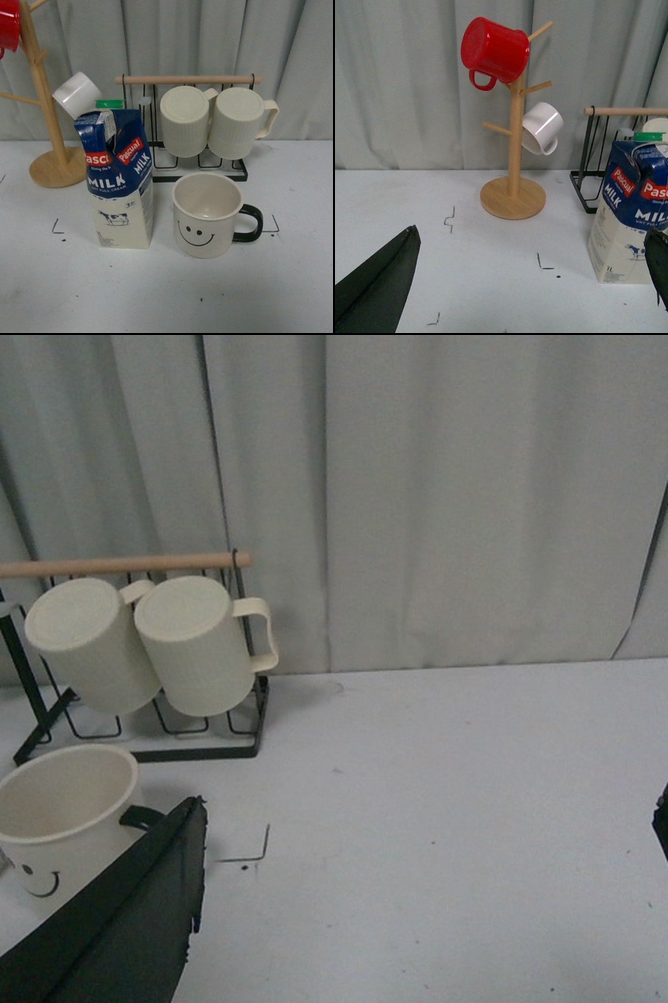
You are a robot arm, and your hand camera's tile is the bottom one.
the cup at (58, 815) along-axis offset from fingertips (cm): 21
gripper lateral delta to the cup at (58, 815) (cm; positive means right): -23
